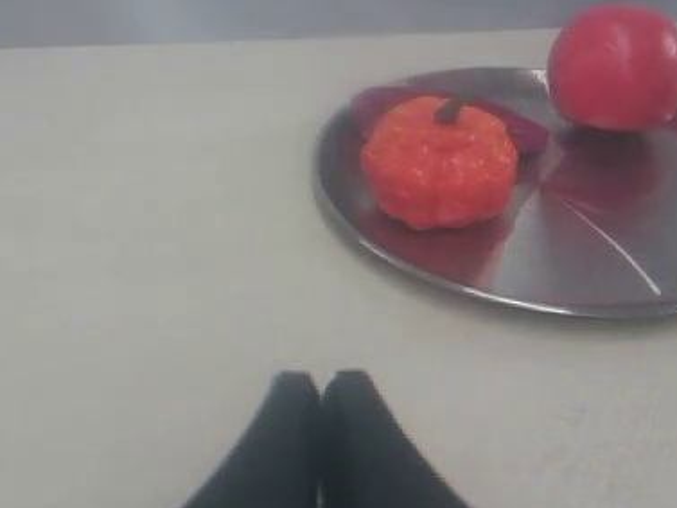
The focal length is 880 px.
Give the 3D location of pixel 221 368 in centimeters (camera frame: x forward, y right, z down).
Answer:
(37.1, -4.9, 4.8)

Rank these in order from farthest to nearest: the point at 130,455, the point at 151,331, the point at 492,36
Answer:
the point at 492,36
the point at 151,331
the point at 130,455

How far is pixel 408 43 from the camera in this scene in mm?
669

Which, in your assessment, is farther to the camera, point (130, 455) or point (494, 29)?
point (494, 29)

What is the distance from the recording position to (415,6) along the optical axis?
0.798m

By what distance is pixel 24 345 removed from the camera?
1.261 feet

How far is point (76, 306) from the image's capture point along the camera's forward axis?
404 millimetres

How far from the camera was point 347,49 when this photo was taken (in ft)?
2.151

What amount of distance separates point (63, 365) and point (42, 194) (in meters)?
0.140

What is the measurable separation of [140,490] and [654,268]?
0.843 ft

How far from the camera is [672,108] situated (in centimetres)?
50.6

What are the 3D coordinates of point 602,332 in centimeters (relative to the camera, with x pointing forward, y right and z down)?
(39.1, 11.5, 3.4)

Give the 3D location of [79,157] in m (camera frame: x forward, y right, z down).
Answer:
(0.514, -0.151, -0.057)

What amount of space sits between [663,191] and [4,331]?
344 mm

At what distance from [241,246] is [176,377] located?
9.3cm

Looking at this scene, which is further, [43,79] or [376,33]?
[376,33]

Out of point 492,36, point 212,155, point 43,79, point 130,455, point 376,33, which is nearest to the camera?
point 130,455

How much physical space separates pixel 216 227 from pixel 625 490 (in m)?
0.232

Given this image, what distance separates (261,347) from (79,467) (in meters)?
0.089

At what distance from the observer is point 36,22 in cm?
75.2

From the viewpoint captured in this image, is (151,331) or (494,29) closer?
(151,331)

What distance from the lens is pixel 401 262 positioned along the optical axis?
16.07 inches

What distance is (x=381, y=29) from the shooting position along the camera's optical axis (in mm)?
810
